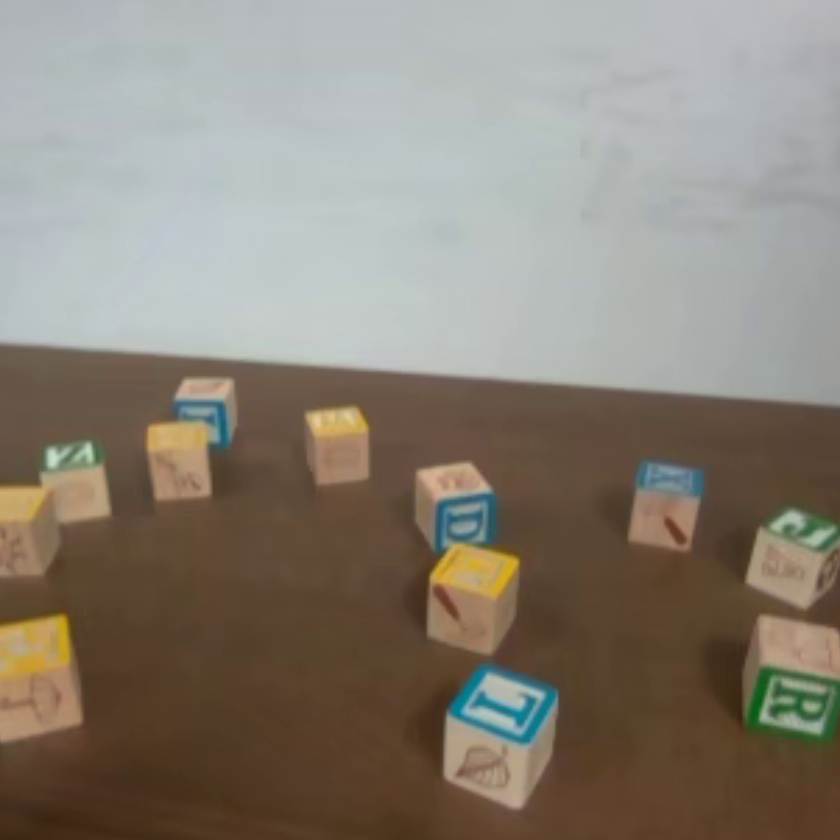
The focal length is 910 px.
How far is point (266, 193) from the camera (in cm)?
59.4
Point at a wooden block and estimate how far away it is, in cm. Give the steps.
Pixel: (503, 707)
Endpoints: (479, 793), (518, 676)
Span in the image = √((518 - 479)² + (793 - 676)²) = 123 px
Actual span ≈ 4.1 cm
Depth = focal length · actual span / span in the image = 910 · 4.1 / 123 = 30.3 cm
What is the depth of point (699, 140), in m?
0.534
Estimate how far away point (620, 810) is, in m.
0.307
